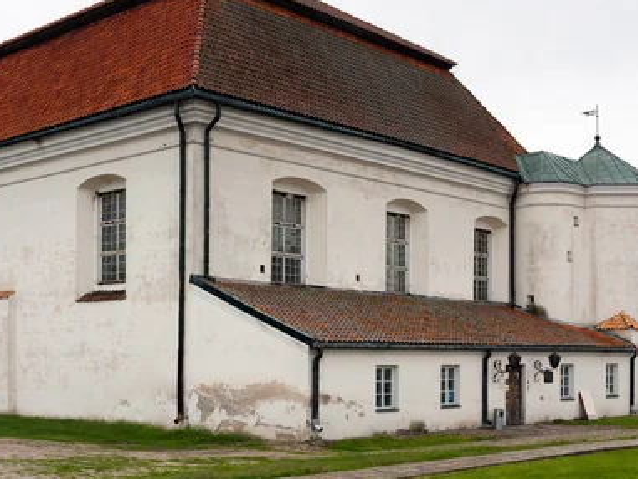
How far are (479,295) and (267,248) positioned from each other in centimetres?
952

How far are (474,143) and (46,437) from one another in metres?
14.8

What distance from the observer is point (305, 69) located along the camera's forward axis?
25.6 metres

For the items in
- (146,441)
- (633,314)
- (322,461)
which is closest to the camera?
(322,461)

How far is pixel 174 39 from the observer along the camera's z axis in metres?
24.0

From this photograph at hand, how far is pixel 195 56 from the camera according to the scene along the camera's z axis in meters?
22.7

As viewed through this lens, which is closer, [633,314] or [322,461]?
[322,461]

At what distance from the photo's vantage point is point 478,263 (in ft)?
102

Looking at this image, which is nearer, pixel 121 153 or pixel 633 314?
pixel 121 153

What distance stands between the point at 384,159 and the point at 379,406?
6875mm

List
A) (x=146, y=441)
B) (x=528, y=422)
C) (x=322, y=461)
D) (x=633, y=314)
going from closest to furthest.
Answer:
(x=322, y=461), (x=146, y=441), (x=528, y=422), (x=633, y=314)

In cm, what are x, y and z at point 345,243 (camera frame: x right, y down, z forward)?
(62, 10, 2552)

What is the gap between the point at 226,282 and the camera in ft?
73.6

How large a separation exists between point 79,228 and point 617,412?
51.3 feet

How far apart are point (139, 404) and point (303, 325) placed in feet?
14.1

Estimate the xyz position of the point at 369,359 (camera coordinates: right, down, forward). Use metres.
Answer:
(0.98, 2.34, 21.53)

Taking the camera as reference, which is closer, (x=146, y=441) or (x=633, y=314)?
(x=146, y=441)

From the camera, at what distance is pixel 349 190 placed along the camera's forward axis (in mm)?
25539

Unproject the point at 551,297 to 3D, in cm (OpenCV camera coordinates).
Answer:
(663, 164, 3165)

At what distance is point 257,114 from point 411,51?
961 centimetres

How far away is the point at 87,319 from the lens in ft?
79.2

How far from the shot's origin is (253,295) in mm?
22109

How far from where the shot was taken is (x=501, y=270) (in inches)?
1241
